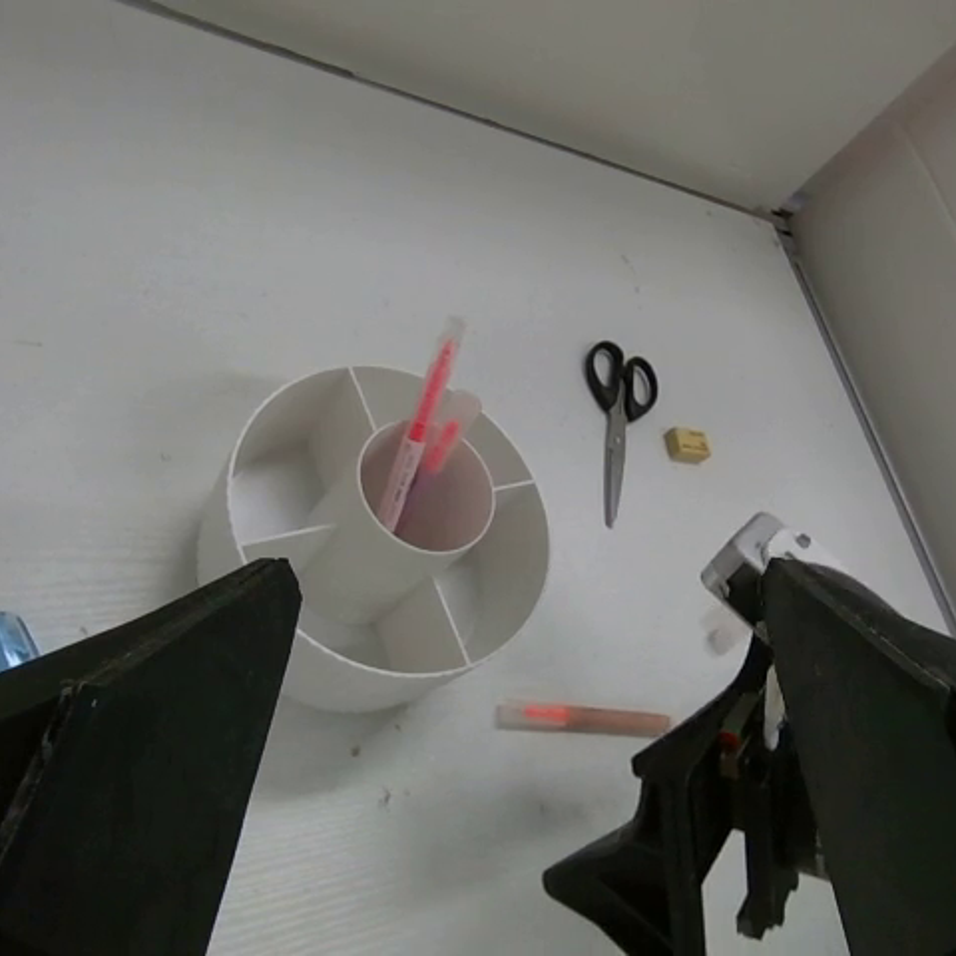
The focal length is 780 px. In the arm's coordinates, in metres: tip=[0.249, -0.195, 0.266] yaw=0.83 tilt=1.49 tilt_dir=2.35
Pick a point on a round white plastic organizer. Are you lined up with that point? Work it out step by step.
Round white plastic organizer: at (307, 433)
Where the gripper would land if it went straight down: (228, 807)
Offset right in the picture ~ -0.009 m, after correcting for the viewing angle (in raw pixels, the point is right of the landing spot)
Offset up in the picture ~ 0.165 m
Picture right, in the arm's axes = (cos(yaw), sin(yaw)) = (cos(0.83), sin(0.83)) = (0.675, 0.738)
Picture up, in the arm's axes = (-sin(yaw), cos(yaw)) = (-0.738, 0.675)
Move = offset right * picture right + offset up * picture up = -0.009 * (0.675, 0.738) + 0.165 * (-0.738, 0.675) = (-0.128, 0.105) m
New position = tip + move = (0.249, -0.195) + (-0.128, 0.105) = (0.121, -0.090) m
Distance to move = sqrt((-0.128)**2 + 0.105**2) = 0.166 m
Lined up (within 0.02 m)? 0.166 >= 0.02, so no
